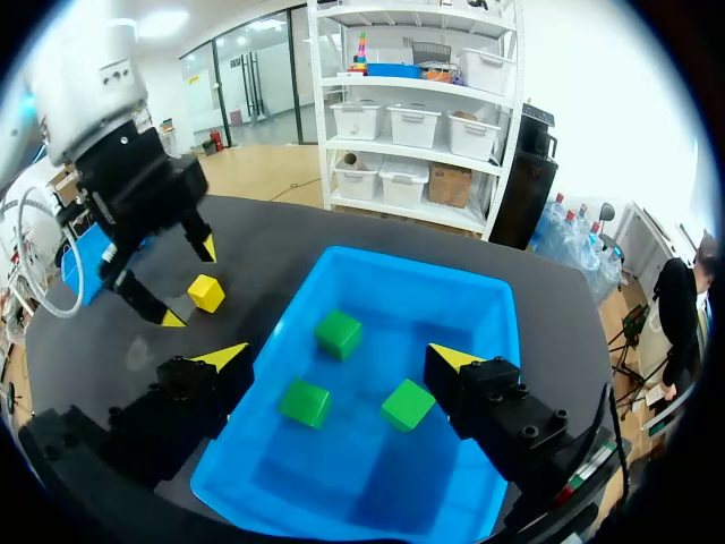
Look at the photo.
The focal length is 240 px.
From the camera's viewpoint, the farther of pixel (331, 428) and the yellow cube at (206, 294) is the yellow cube at (206, 294).
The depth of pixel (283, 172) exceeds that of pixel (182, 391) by 226.7 centimeters.
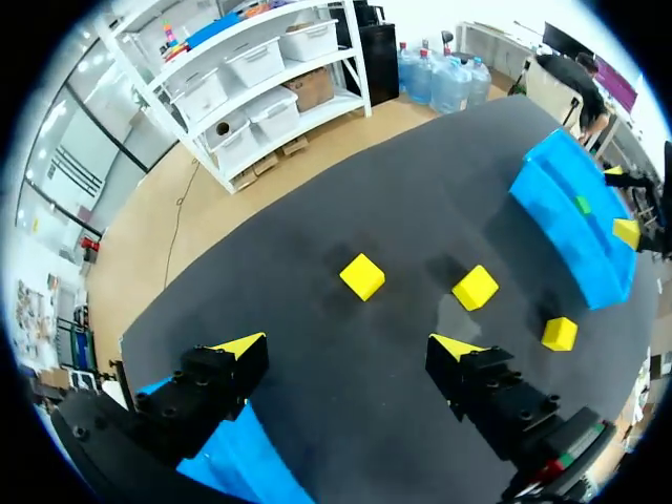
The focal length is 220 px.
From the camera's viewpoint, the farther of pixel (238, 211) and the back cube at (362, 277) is pixel (238, 211).
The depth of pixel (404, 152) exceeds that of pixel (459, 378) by 22.0 centimeters.
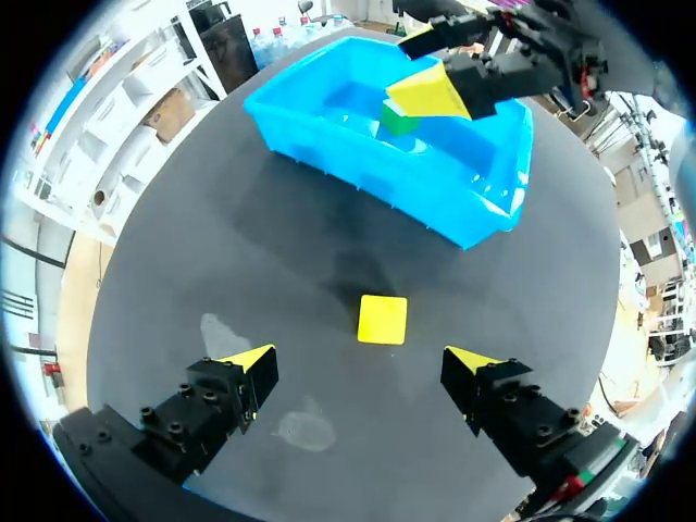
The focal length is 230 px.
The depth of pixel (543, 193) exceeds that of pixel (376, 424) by 5.3 centimeters.
